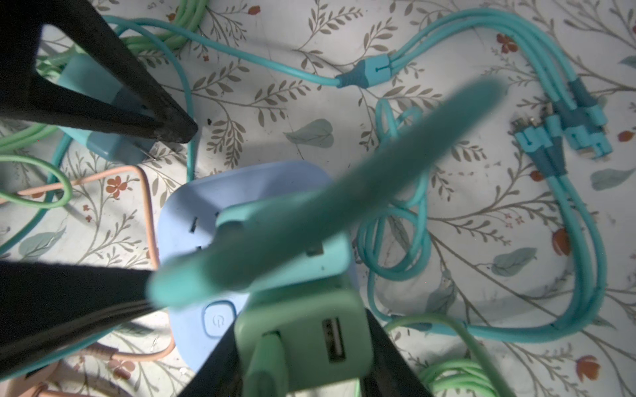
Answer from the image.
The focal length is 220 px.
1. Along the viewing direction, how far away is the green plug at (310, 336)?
Its depth is about 6.4 cm.
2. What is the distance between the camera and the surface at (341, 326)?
6.5 cm.
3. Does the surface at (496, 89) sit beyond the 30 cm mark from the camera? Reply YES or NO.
NO.
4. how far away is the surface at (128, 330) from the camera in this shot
Around 14.1 cm.
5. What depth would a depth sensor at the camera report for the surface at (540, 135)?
The depth is 13.8 cm.
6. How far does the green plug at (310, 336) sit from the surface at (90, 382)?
Best guess: 17.2 cm.
